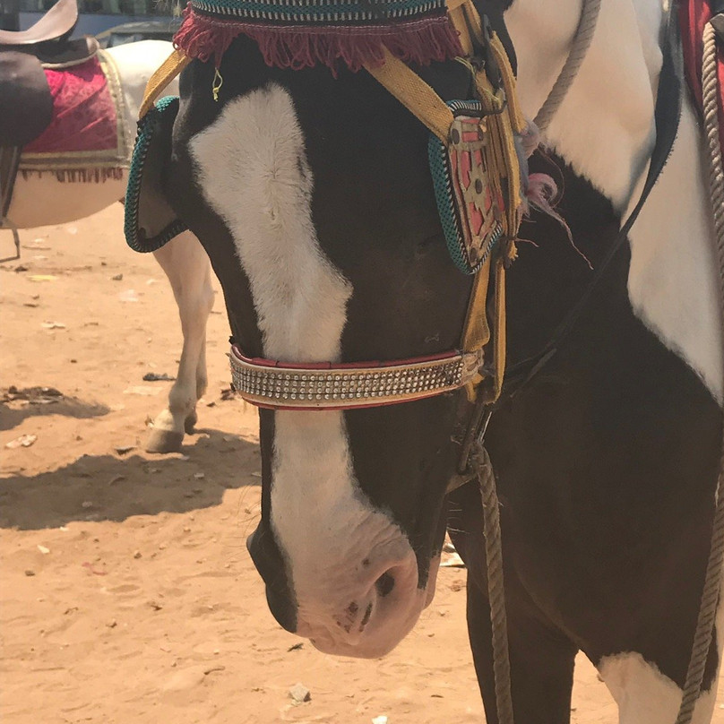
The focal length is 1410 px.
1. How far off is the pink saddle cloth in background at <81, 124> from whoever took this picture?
Around 159.8 inches.
